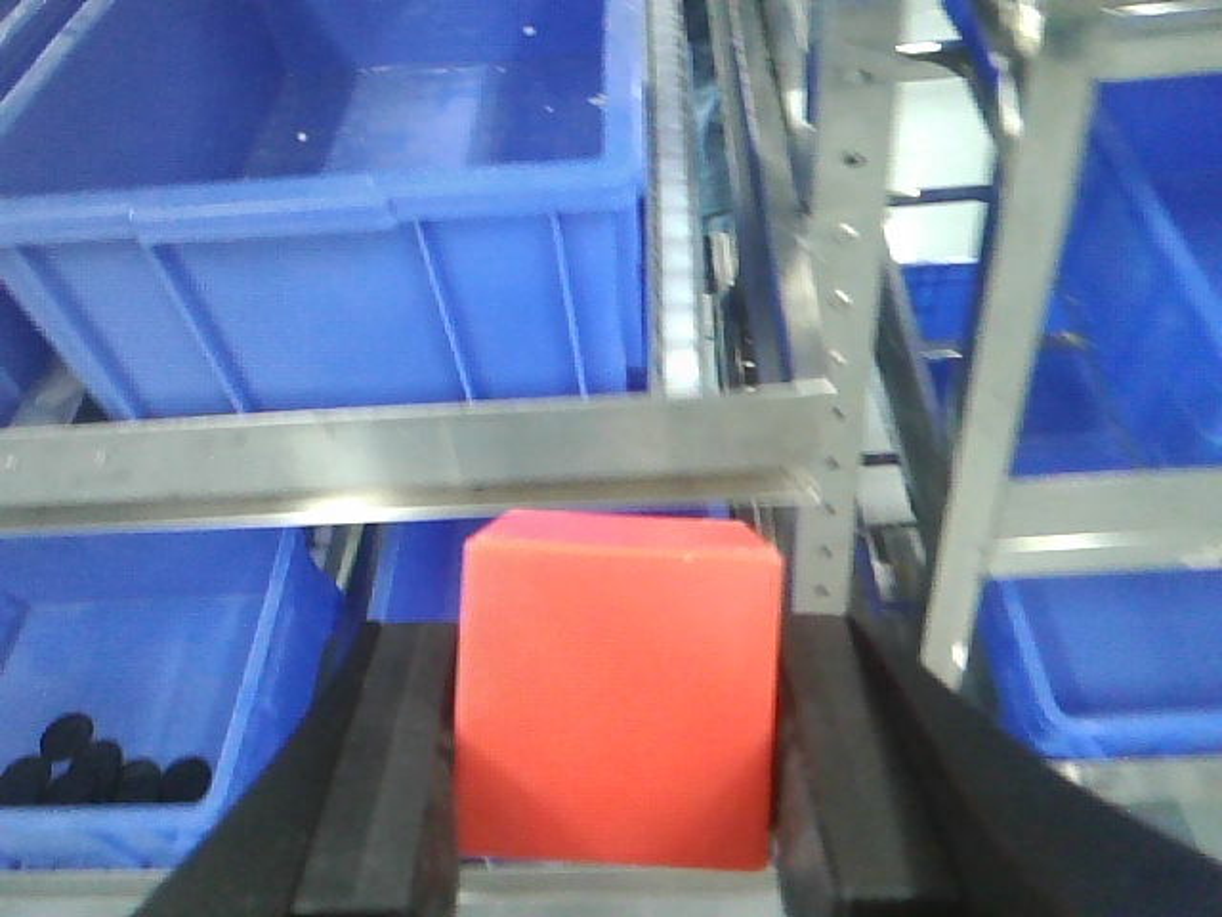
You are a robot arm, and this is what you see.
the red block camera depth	4 inches
